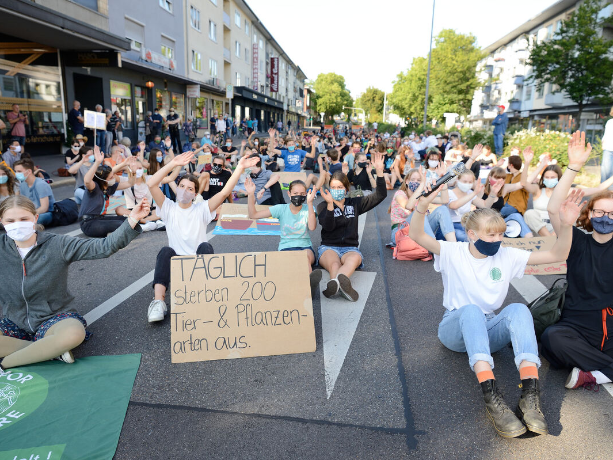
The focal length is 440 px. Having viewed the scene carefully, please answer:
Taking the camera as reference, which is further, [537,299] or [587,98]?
[587,98]

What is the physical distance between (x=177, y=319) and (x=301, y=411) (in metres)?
1.34

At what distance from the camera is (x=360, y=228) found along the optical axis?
8.79m

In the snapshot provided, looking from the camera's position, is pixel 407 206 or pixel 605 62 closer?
pixel 407 206

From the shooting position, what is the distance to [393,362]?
3.69m

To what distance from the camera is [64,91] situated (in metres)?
18.4

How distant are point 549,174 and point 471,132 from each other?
19.1 m

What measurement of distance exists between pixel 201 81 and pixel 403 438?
1401 inches

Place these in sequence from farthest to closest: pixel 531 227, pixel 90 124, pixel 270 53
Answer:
pixel 270 53
pixel 90 124
pixel 531 227

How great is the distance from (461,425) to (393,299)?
225 cm

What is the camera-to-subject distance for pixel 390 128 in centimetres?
6510

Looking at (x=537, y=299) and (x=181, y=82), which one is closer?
(x=537, y=299)

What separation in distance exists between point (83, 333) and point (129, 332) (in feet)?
1.99

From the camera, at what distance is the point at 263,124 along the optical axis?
62.2 metres

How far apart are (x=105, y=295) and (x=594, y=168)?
16411 millimetres

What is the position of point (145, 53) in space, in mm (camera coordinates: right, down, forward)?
(-9554, -10480, 25928)

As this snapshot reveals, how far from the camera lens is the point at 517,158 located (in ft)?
27.7

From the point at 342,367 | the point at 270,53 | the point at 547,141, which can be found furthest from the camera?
the point at 270,53

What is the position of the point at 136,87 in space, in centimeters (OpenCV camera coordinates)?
(-997, -839, 2569)

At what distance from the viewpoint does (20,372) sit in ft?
10.9

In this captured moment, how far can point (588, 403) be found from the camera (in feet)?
10.4

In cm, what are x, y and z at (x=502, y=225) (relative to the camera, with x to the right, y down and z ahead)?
(148, -3, 329)

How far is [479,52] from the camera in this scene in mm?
50208
